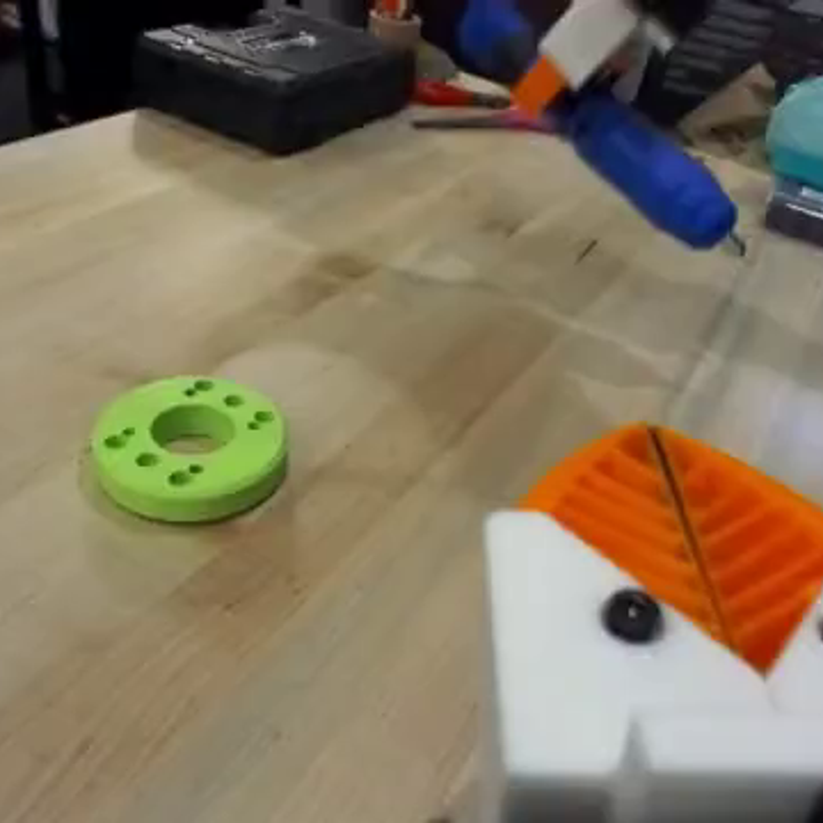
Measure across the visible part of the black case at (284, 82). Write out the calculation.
Physical size: about 23.8 cm
Endpoints: (139, 41), (392, 113)
Size in pixels = sqrt((392 - 139)^2 + (113 - 41)^2) = 263 px
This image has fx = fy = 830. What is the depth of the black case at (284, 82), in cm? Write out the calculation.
Distance = focal length * physical size / size in pixels = 830 * 23.8 / 263 = 75.1 cm
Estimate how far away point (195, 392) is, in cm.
41.4
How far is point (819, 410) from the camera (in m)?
0.536
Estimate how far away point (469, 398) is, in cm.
48.2
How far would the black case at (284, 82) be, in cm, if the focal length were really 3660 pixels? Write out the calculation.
Distance = focal length * physical size / size in pixels = 3660 * 23.8 / 263 = 331.2 cm
